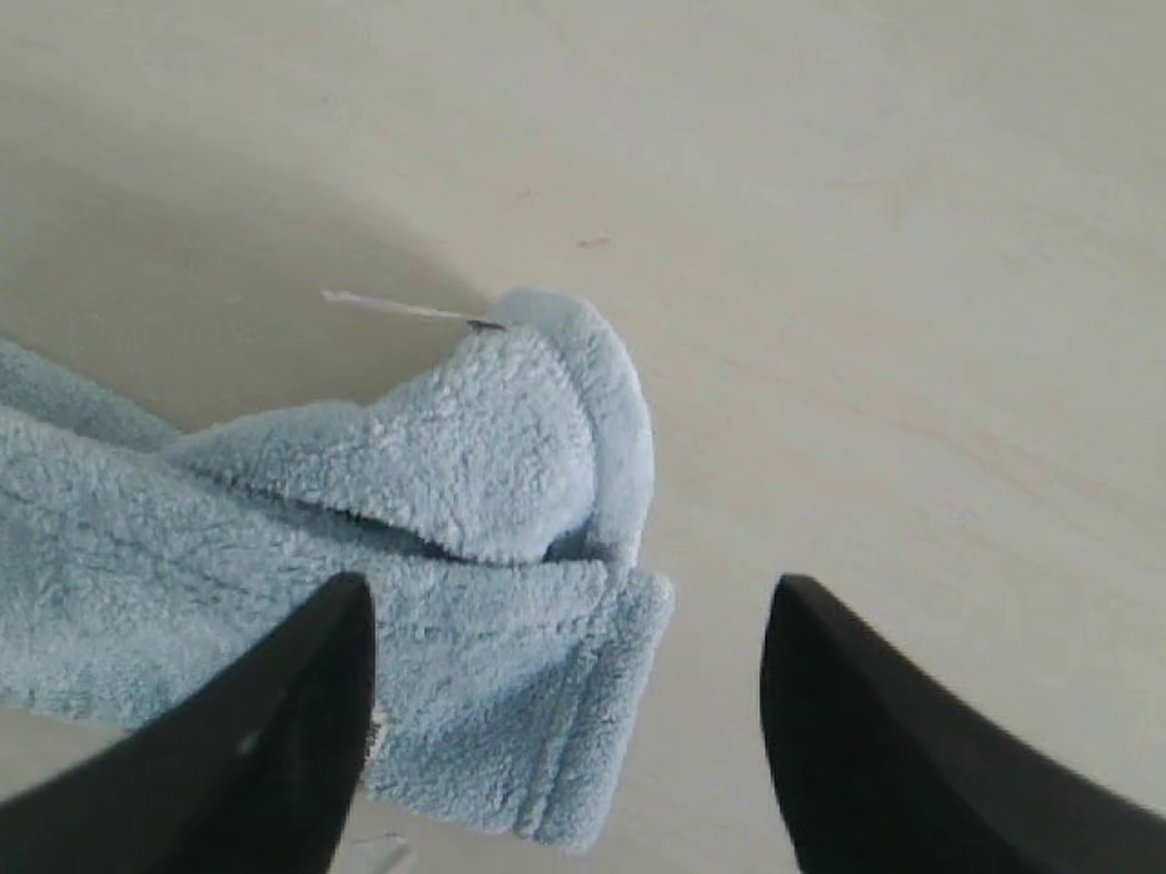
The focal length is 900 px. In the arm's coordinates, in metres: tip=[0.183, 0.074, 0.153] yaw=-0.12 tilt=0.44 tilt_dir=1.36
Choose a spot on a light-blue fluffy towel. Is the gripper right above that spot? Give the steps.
Light-blue fluffy towel: at (438, 547)
Spot straight below the gripper: (548, 555)
Gap right in the picture ≈ -0.029 m
Gap up in the picture ≈ 0.003 m
Picture right, in the arm's axes = (cos(yaw), sin(yaw)) = (cos(-0.12), sin(-0.12)) = (0.993, -0.120)
Picture up, in the arm's axes = (-sin(yaw), cos(yaw)) = (0.120, 0.993)
Move = gap right × picture right + gap up × picture up = -0.029 × (0.993, -0.120) + 0.003 × (0.120, 0.993) = (-0.028, 0.006) m
Goal = tip + move = (0.183, 0.074) + (-0.028, 0.006) = (0.155, 0.080) m
Length of the move = √((-0.028)² + 0.006²) = 0.029 m
Lined up (within 0.02 m)? 0.029 ≥ 0.02, so no
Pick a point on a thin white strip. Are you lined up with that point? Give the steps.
Thin white strip: at (392, 306)
Spot straight below the gripper: (548, 555)
Gap right in the picture ≈ -0.048 m
Gap up in the picture ≈ 0.071 m
Picture right, in the arm's axes = (cos(yaw), sin(yaw)) = (cos(-0.12), sin(-0.12)) = (0.993, -0.120)
Picture up, in the arm's axes = (-sin(yaw), cos(yaw)) = (0.120, 0.993)
Move = gap right × picture right + gap up × picture up = -0.048 × (0.993, -0.120) + 0.071 × (0.120, 0.993) = (-0.039, 0.076) m
Goal = tip + move = (0.183, 0.074) + (-0.039, 0.076) = (0.144, 0.150) m
Length of the move = √((-0.039)² + 0.076²) = 0.085 m
Lined up (within 0.02 m)? 0.085 ≥ 0.02, so no
